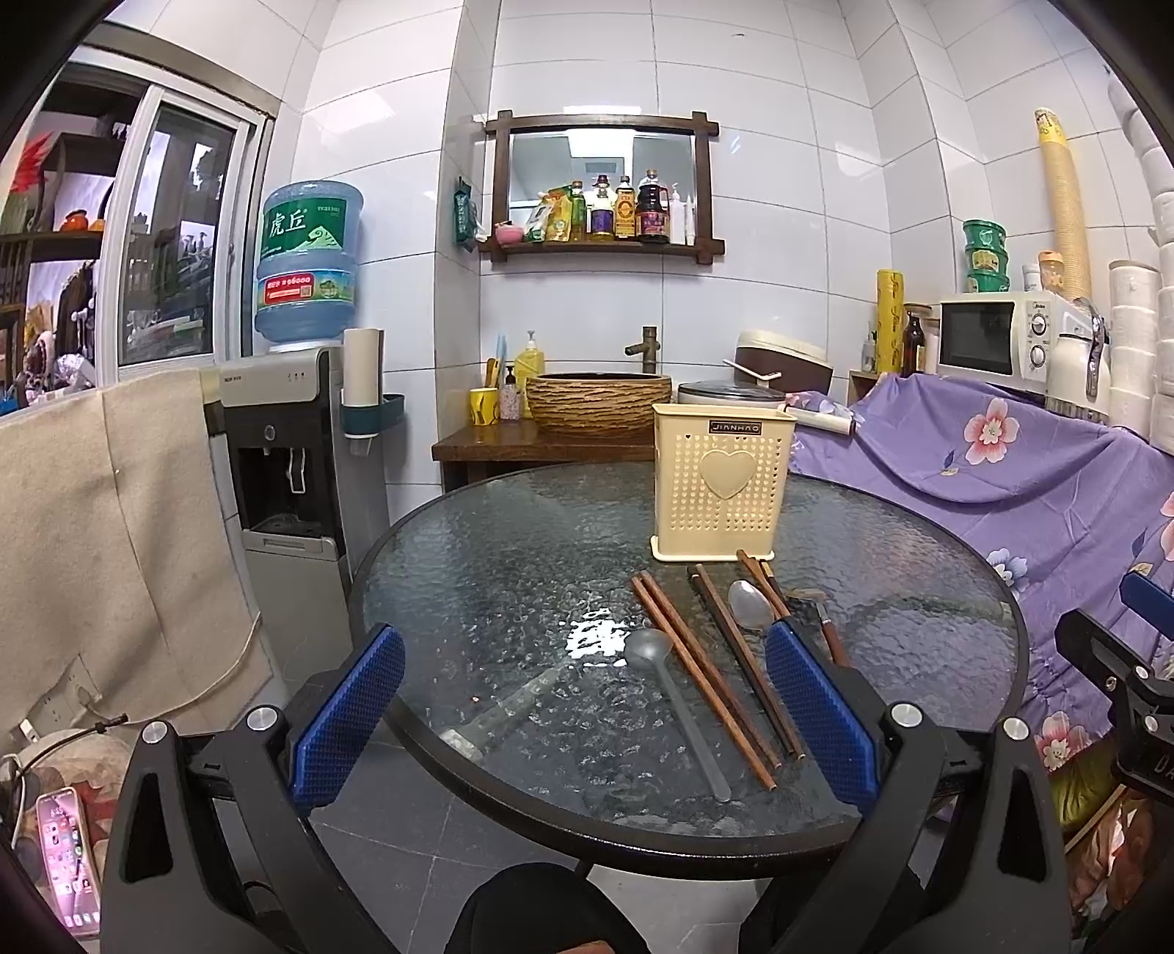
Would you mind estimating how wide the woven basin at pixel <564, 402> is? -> around 140 mm
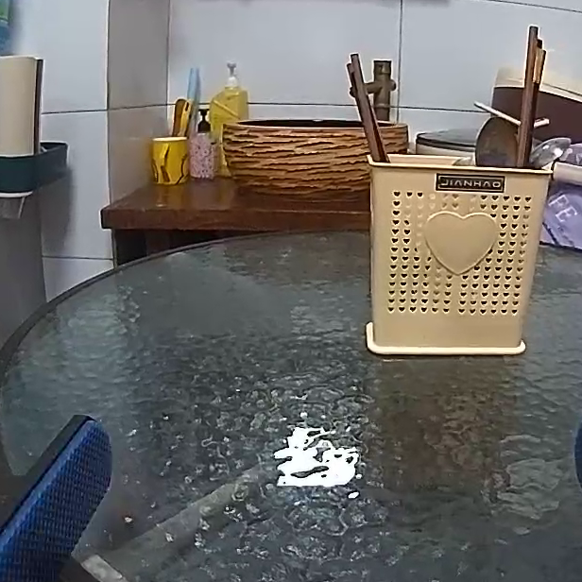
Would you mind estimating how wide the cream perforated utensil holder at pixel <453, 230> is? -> around 131 mm
